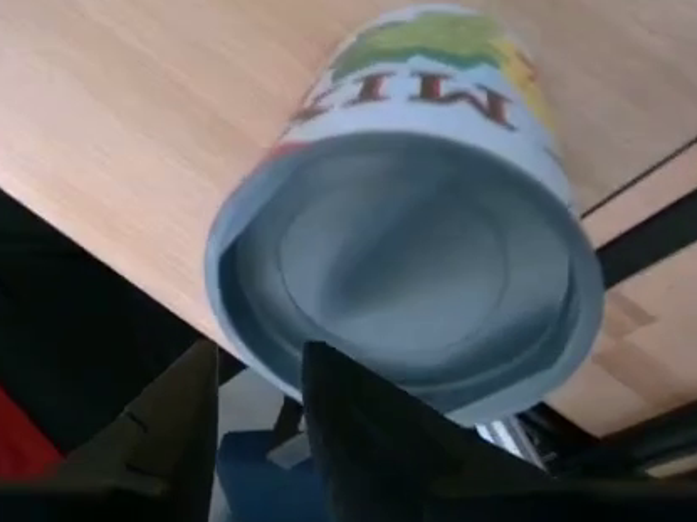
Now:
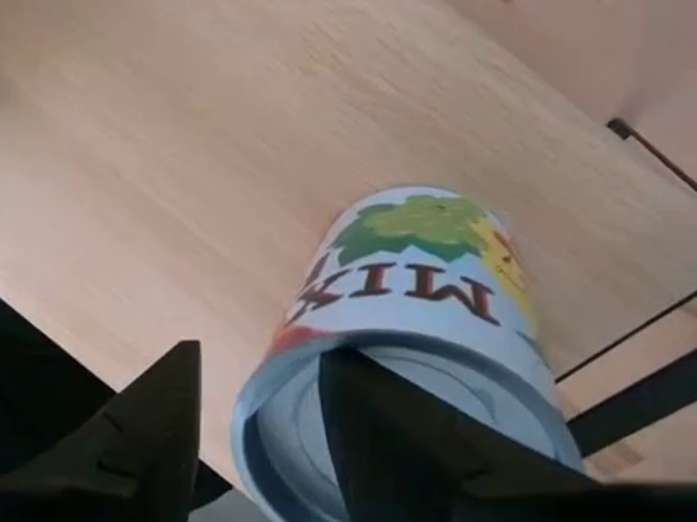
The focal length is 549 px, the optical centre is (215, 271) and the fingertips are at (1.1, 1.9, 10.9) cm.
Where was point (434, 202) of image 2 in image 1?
[448, 17]
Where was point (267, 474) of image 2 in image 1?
[246, 314]
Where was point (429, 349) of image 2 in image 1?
[432, 154]
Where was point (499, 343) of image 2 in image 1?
[516, 147]
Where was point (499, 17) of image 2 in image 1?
out of view
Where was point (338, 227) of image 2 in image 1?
[335, 53]
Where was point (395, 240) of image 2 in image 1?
[399, 52]
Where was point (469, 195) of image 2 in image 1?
[490, 13]
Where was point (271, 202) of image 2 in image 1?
[259, 34]
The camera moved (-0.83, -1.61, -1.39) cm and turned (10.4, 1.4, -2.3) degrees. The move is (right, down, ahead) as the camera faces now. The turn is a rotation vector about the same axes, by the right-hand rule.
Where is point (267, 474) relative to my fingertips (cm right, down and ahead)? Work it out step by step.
In image 1: (246, 314)
Lens distortion: small
Corrected for the turn = (246, 314) rotated by (-10.4, -1.4, 2.3) degrees = (229, 418)
Disparity in y = 418 - 474 = -56 px
Pixels from centre = 418 - 271 = 147 px
Depth = (focal length * move down - pixels from centre * move ahead) / disparity = (549 * (-1.61) - 147 * (-1.39)) / (-56) = (-883.89 - (-204.33)) / (-56) = -679.56 / (-56) = 12.1 cm
Right of the camera = (x - centre x) * depth / focal length = (267 - 215) * 12.1 / 549 = 1.1 cm
Down from the camera = (y - centre y) * depth / focal length = (474 - 271) * 12.1 / 549 = 4.5 cm
Offset = (right, down, depth) - fingertips = (1.1, 4.5, 12.1) - (1.1, 1.9, 10.9) = (0.0, 2.6, 1.2) cm
Would closing now pinch that exact spot? no
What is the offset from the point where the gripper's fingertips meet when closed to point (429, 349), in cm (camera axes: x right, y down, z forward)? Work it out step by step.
In image 1: (432, 154)
Lens distortion: small
Corrected for the turn = (432, 154) rotated by (-10.4, -1.4, 2.3) degrees = (415, 264)
Disparity in y = 264 - 349 = -85 px
Pixels from centre = 264 - 271 = -7 px
Depth = (focal length * move down - pixels from centre * move ahead) / disparity = (549 * (-1.61) - (-7) * (-1.39)) / (-85) = (-883.89 - 9.73) / (-85) = -893.62 / (-85) = 10.5 cm
Right of the camera = (x - centre x) * depth / focal length = (429 - 215) * 10.5 / 549 = 4.1 cm
Down from the camera = (y - centre y) * depth / focal length = (349 - 271) * 10.5 / 549 = 1.5 cm
Offset = (right, down, depth) - fingertips = (4.1, 1.5, 10.5) - (1.1, 1.9, 10.9) = (3.0, -0.4, -0.4) cm
Would closing now pinch that exact spot? maybe
